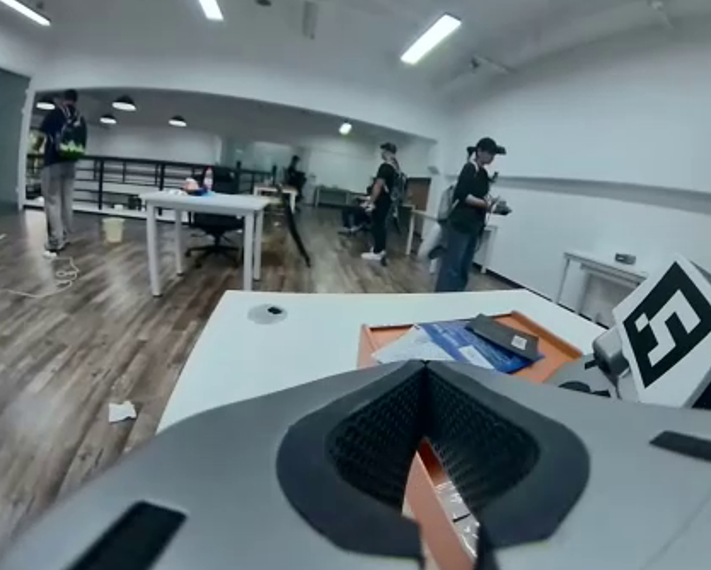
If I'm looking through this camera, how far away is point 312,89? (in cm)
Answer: 353.3 centimetres
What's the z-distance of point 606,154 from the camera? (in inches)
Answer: 58.8 inches
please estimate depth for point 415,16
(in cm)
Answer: 216.8 centimetres
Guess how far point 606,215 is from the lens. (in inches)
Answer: 66.1 inches
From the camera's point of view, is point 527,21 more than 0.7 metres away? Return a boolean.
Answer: true
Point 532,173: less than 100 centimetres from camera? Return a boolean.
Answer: false
